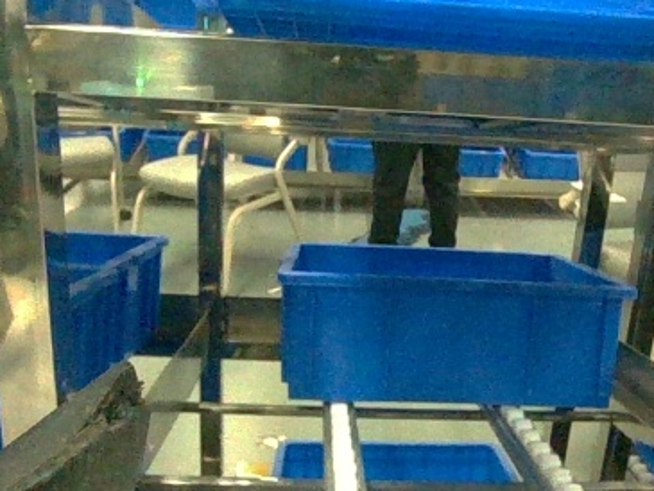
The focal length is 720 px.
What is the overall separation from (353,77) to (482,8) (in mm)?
81

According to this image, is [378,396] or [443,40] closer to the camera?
[443,40]

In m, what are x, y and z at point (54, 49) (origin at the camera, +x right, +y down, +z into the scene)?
(-0.152, -0.110, 0.412)

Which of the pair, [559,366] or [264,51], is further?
[559,366]

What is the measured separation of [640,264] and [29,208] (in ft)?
3.251

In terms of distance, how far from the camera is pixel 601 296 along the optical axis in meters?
0.922

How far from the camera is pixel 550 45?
432 mm

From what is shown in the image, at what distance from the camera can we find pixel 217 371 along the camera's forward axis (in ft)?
3.954

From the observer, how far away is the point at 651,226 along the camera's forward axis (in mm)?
1138

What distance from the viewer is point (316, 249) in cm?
114.5

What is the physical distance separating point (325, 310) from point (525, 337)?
26.3cm

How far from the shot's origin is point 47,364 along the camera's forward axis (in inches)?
18.68

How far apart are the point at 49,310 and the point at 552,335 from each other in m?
0.663

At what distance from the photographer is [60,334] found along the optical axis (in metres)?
0.479

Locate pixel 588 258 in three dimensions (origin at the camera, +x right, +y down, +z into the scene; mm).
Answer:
(425, 22, 1142)

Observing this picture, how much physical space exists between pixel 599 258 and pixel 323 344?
51.3cm

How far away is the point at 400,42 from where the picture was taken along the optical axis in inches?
17.22

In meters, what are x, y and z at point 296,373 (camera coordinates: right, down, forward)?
(-0.037, 0.164, 0.935)

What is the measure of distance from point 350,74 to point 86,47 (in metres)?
0.148

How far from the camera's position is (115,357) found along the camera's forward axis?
958 millimetres
